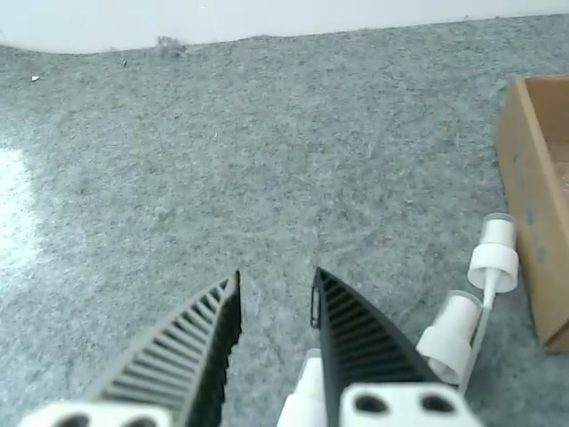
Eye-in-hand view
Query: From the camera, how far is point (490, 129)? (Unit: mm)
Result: ~348 mm
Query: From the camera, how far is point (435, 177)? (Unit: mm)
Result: ~324 mm
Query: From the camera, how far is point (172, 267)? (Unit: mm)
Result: ~298 mm
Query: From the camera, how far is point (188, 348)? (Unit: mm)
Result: ~92 mm
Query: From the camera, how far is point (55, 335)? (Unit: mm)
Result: ~279 mm
